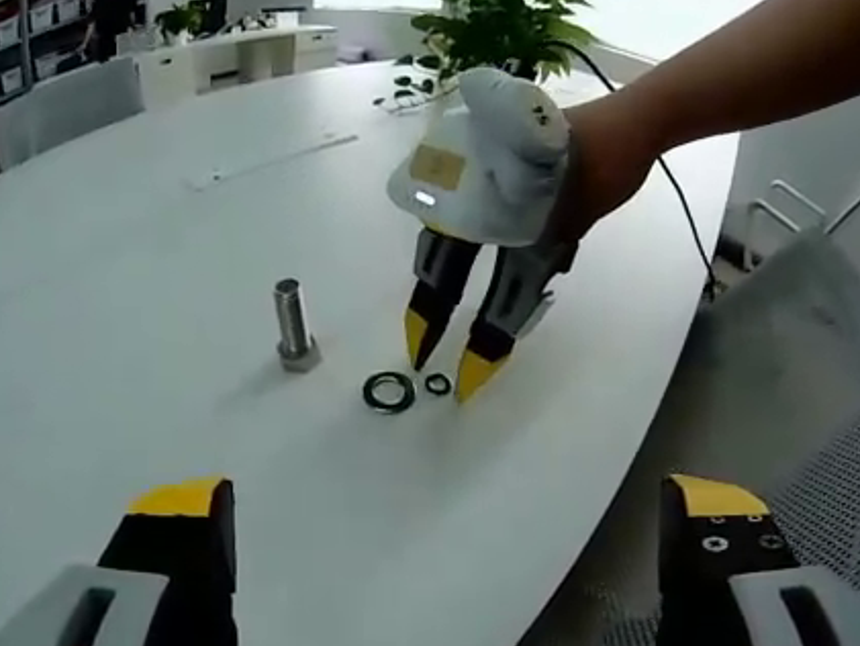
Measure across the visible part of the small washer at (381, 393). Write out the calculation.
True span: about 3.4 cm
Edges: (362, 393), (413, 393)
Apparent span = 413 - 362 = 51 px
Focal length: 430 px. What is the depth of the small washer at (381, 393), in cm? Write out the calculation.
Distance from the camera = focal length * true span / apparent span = 430 * 3.4 / 51 = 28.7 cm
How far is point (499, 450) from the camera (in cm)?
25.6
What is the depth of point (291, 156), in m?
0.600
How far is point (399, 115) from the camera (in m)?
0.806
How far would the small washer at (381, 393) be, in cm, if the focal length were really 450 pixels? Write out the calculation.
Distance from the camera = focal length * true span / apparent span = 450 * 3.4 / 51 = 30.0 cm
